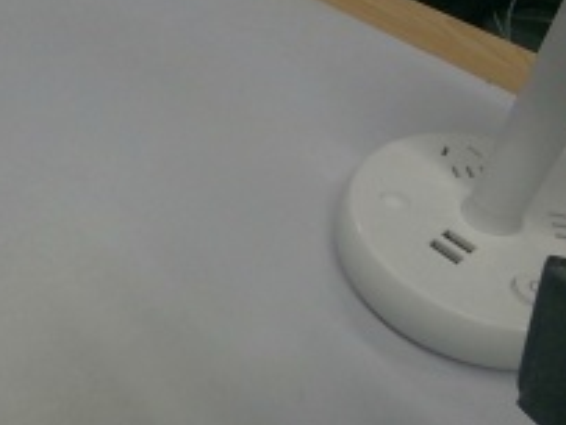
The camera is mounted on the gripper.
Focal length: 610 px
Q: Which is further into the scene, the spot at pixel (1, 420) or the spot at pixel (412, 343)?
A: spot at pixel (412, 343)
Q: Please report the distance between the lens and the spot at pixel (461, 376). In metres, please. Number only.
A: 0.243
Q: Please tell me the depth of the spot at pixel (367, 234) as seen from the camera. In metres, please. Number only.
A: 0.250
